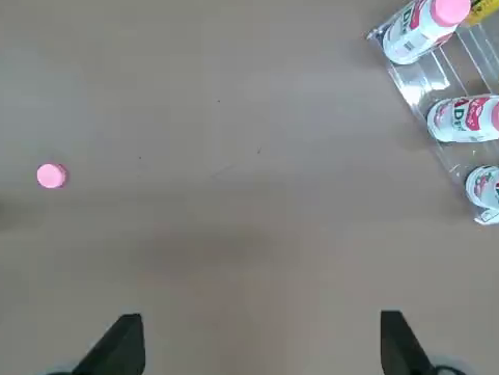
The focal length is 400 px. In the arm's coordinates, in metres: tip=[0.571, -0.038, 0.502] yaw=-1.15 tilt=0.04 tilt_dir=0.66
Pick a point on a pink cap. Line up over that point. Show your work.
Pink cap: at (450, 6)
Where the gripper would land: (286, 183)
Error right in the image ≈ 0.182 m
Error up in the image ≈ 0.211 m
Image right, in the arm's axes = (cos(yaw), sin(yaw)) = (cos(-1.15), sin(-1.15)) = (0.408, -0.913)
Image up, in the arm's axes = (-sin(yaw), cos(yaw)) = (0.913, 0.408)
Move = error right × image right + error up × image up = 0.182 × (0.408, -0.913) + 0.211 × (0.913, 0.408) = (0.267, -0.080) m
New position = tip + move = (0.571, -0.038) + (0.267, -0.080) = (0.838, -0.118) m
Length of the move = √(0.267² + (-0.080)²) = 0.279 m
Already lined up (within 0.02 m)? 0.279 ≥ 0.02, so no
